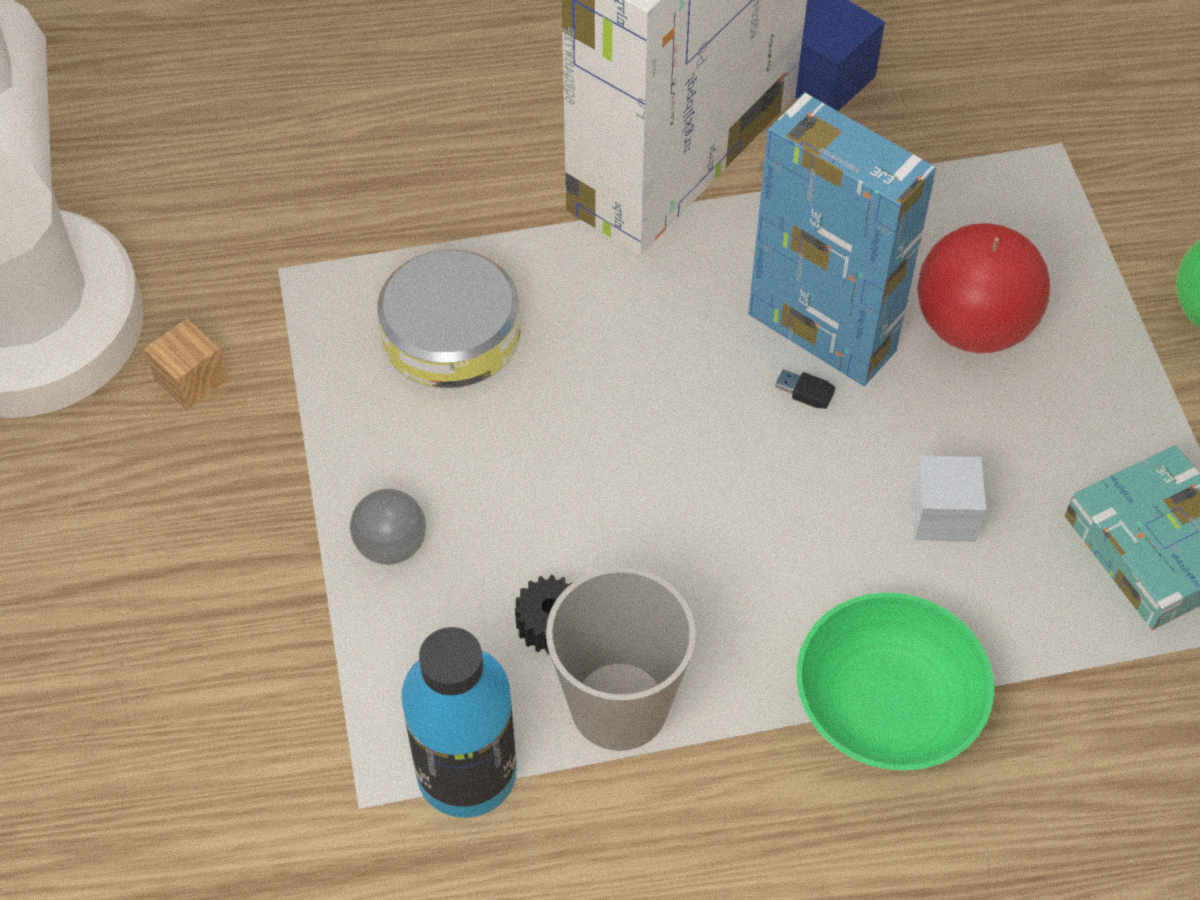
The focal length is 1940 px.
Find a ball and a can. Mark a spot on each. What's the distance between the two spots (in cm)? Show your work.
Ball: pixel (388, 526), depth ≈ 106.7 cm
Can: pixel (449, 318), depth ≈ 115.1 cm
Offset in the image plane ≈ 12.3 cm
Depth offset = 115.1 − 106.7 = 8.4 cm
Total distance = √(offset in the image plane² + depth offset²) = √(12.3² + 8.4²) = 14.9 cm
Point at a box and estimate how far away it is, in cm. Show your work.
Position in the image: (1146, 533)
Edges: (1120, 471), (1190, 610)
Size in pixels = √((1190 − 1120)² + (610 − 471)²) = 156 px
Physical size ≈ 8.8 cm
Distance from the camera = focal length × physical size / size in pixels = 1940 × 8.8 / 156 = 109.4 cm
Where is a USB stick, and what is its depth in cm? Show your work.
Position in the image: (806, 388)
Edges: (778, 378), (831, 398)
Size in pixels = √((831 − 778)² + (398 − 378)²) = 57 px
Physical size ≈ 3.4 cm
Distance from the camera = focal length × physical size / size in pixels = 1940 × 3.4 / 57 = 115.7 cm
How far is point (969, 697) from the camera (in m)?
1.036
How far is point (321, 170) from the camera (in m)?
1.261
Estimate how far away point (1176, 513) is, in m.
1.087
